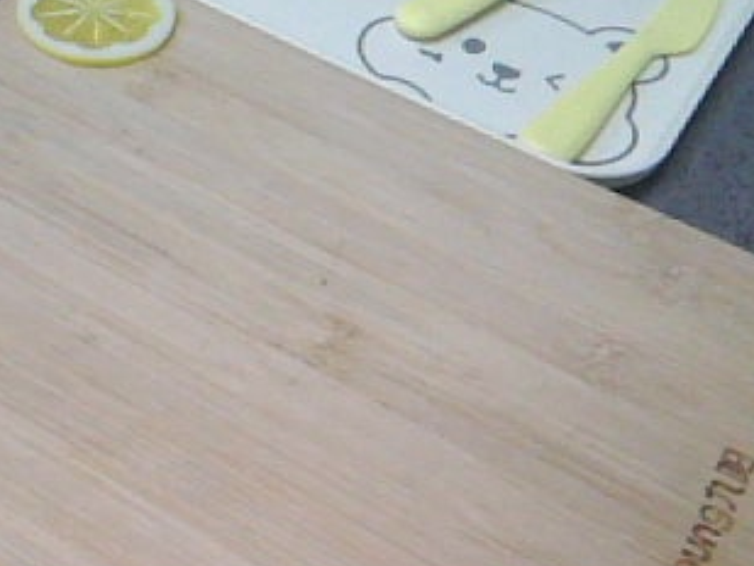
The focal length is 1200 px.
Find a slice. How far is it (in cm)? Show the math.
Pixel: (91, 13)
Endpoints: (18, 14), (174, 14)
Size in the image = 174 - 18 = 156 px
True size ≈ 5.8 cm
Distance = focal length · true size / size in the image = 1200 · 5.8 / 156 = 44.6 cm
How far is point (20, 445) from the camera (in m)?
0.340
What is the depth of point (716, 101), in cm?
48.3
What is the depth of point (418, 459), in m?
0.347
